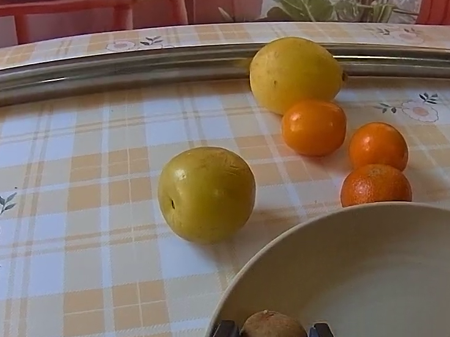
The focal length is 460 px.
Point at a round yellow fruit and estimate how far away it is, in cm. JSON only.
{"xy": [206, 195], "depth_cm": 19.9}
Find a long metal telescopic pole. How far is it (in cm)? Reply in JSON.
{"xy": [133, 74], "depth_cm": 31.1}
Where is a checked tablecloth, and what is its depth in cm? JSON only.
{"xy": [35, 239], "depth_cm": 21.7}
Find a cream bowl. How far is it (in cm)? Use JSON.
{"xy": [378, 264], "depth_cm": 21.5}
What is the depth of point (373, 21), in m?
0.735
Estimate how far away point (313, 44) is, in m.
0.289
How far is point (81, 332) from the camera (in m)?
0.184
